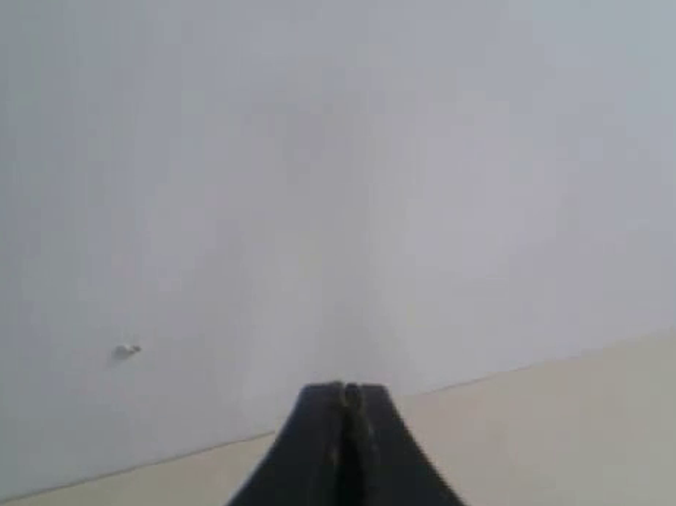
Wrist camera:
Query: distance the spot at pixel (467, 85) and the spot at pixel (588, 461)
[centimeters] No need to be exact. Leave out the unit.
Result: 38
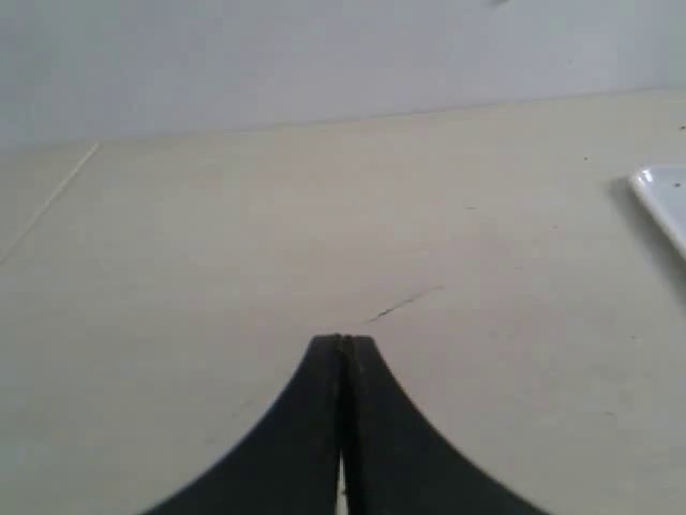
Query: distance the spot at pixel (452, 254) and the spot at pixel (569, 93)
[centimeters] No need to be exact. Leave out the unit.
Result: 36
